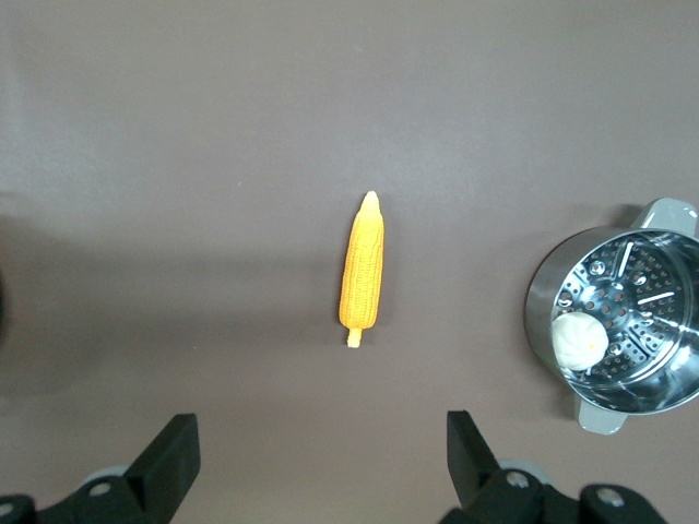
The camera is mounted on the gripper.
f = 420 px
**What lateral and vertical jog brings the TCP onto the line toward the corn near (363, 264)? Round it. Spell it out.**
right by three centimetres, up by two centimetres

**If the hand keeps moving straight where it points, how far until the fingertips are level with the corn near (363, 264)? Round it. Spell it out.**
thirty-eight centimetres

